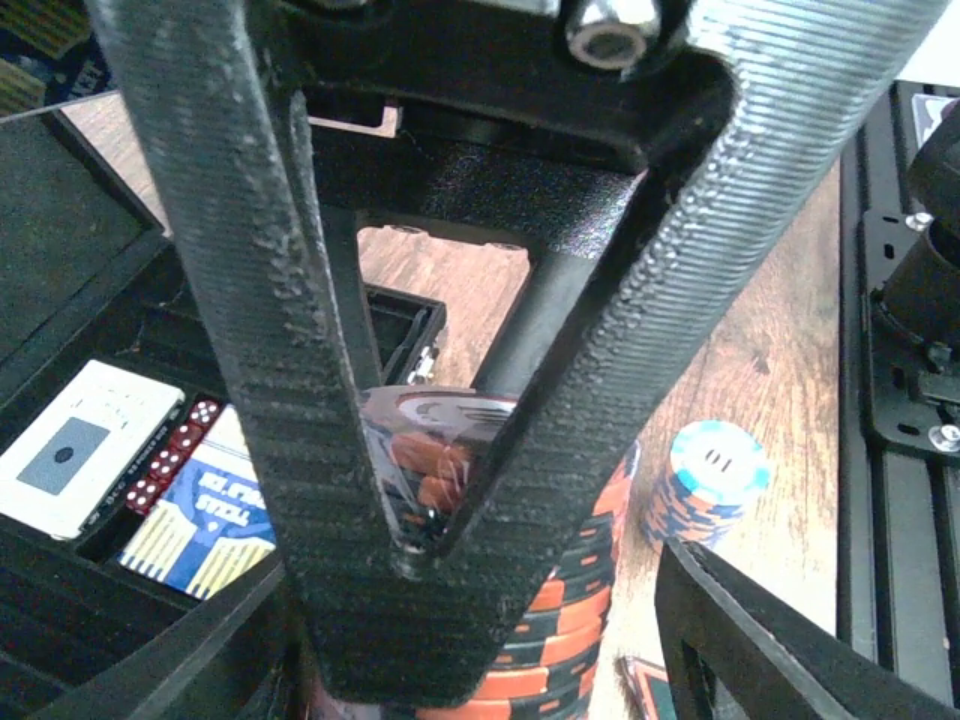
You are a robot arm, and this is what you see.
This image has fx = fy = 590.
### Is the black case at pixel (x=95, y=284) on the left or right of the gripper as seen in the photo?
Left

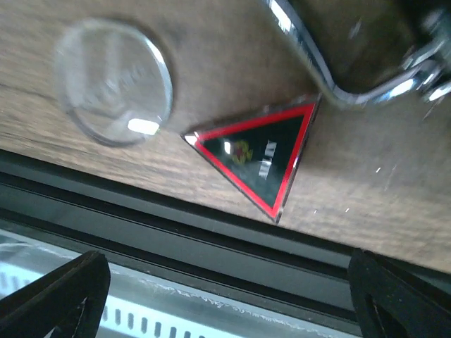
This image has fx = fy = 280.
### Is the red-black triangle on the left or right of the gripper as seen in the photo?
Right

